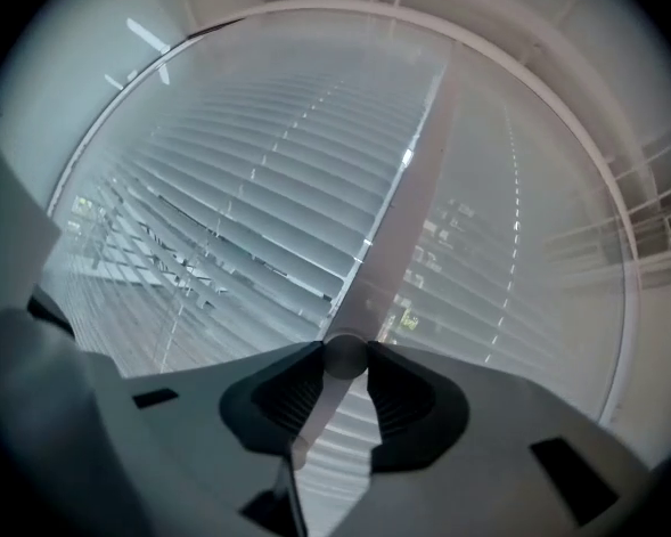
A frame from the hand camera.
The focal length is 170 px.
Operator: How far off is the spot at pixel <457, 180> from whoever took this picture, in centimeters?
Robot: 17
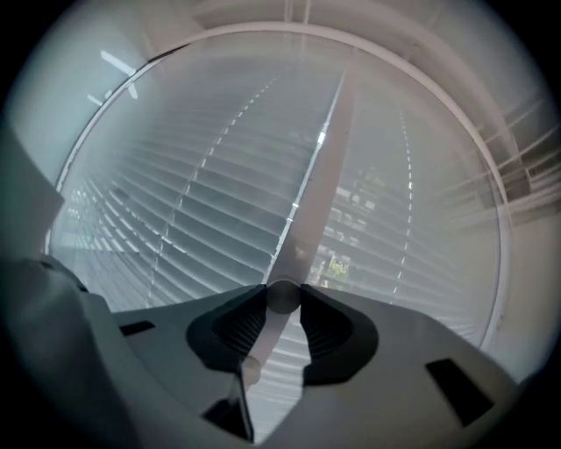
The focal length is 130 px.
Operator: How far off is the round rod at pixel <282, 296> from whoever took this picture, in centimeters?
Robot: 10
